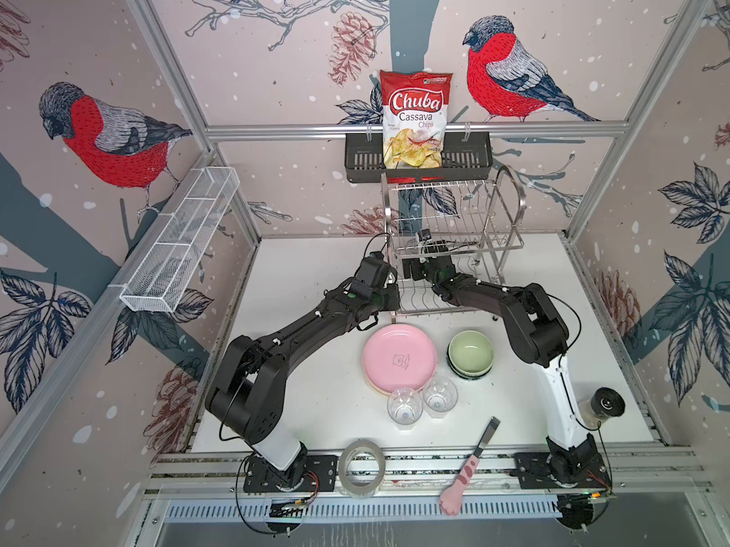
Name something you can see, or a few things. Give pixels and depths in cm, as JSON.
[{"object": "pink plate", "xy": [397, 356], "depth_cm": 90.8}, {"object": "green leaf patterned bowl", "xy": [468, 366], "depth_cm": 87.6}]
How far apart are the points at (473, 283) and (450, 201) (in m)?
0.51
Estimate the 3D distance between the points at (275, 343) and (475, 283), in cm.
44.6
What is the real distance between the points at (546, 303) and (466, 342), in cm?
29.4
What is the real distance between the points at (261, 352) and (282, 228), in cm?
85.4
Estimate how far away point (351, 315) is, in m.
0.62
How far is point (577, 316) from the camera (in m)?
0.55
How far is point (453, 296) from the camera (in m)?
0.81
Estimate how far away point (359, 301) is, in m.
0.65
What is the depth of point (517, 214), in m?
0.79
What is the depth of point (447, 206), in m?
1.20
